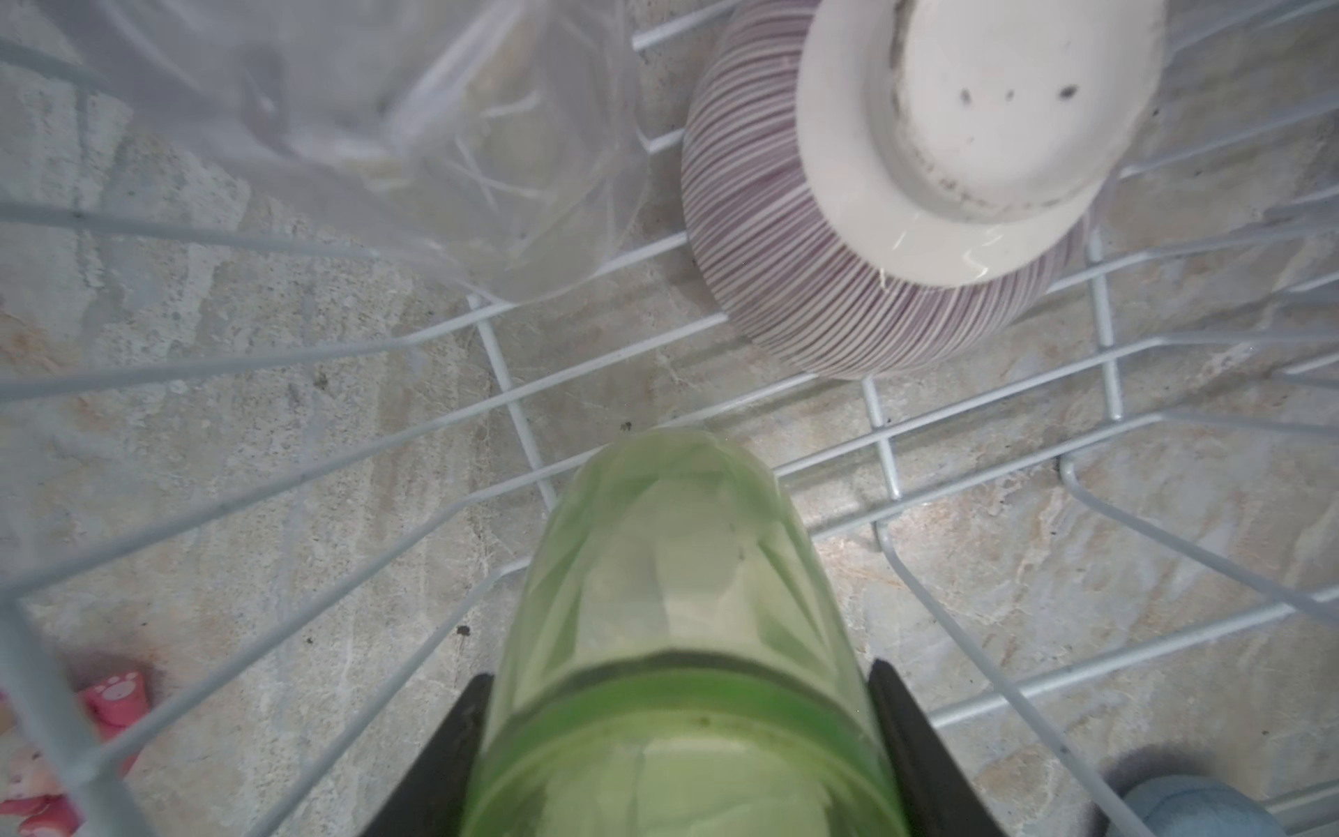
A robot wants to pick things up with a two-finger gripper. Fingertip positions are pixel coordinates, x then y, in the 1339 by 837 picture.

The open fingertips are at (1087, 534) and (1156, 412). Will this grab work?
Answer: Yes

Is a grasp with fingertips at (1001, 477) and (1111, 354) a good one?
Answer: No

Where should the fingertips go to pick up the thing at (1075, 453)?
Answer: [[1045, 513], [1120, 469]]

